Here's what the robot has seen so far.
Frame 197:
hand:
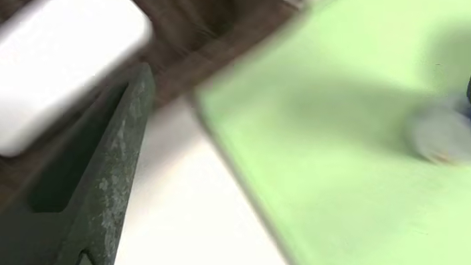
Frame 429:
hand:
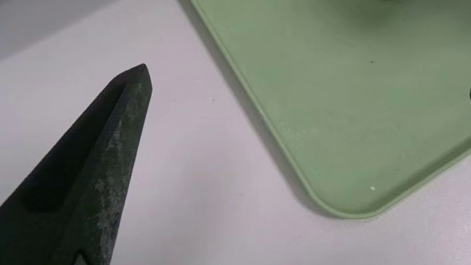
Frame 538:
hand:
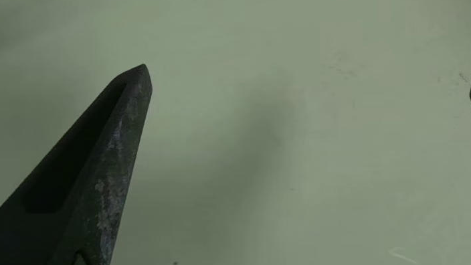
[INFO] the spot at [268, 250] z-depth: 22 cm
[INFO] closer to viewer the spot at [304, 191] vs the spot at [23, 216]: the spot at [23, 216]
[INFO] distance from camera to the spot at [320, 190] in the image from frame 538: 23 cm
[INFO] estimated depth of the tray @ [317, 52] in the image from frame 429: 30 cm
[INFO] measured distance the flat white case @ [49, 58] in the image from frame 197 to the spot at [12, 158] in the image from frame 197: 7 cm
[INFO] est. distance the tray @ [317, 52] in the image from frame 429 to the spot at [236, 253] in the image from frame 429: 15 cm
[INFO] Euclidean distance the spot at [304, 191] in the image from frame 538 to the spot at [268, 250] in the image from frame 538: 3 cm
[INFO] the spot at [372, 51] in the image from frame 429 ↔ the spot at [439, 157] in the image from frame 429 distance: 9 cm
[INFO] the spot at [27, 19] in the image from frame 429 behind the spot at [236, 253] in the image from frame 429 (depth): 5 cm
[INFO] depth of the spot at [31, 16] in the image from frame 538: 25 cm
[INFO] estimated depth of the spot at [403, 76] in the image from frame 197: 32 cm
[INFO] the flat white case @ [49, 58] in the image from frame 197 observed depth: 29 cm
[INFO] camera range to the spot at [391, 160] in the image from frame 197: 31 cm
